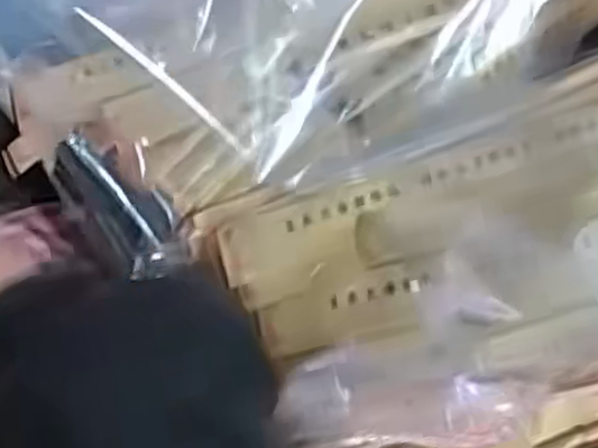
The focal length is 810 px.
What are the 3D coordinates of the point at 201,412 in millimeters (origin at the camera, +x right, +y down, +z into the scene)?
(-25, 49, 218)

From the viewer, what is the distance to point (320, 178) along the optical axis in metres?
0.37

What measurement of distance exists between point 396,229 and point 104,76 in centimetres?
16.6

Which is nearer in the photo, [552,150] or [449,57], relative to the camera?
[552,150]

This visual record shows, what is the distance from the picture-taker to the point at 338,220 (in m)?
0.36

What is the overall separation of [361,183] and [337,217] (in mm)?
19

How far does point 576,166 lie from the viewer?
1.170 ft

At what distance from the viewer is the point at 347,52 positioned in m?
0.40

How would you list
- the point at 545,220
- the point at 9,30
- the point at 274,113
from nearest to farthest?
the point at 545,220
the point at 274,113
the point at 9,30

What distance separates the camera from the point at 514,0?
0.40 meters

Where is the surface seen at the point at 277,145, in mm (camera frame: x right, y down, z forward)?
(-10, -38, 387)

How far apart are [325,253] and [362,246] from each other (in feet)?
0.05

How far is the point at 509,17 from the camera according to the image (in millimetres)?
403

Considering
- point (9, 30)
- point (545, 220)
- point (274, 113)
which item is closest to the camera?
point (545, 220)

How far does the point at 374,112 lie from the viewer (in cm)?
39.5

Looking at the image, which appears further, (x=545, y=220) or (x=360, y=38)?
(x=360, y=38)

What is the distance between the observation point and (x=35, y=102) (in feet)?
1.32

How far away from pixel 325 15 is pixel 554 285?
17.0 centimetres

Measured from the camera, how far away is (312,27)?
1.299 ft

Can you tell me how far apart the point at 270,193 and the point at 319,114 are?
0.160 ft

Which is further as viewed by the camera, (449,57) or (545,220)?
(449,57)

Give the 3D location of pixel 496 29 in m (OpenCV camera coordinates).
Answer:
(0.100, -0.099, 0.402)
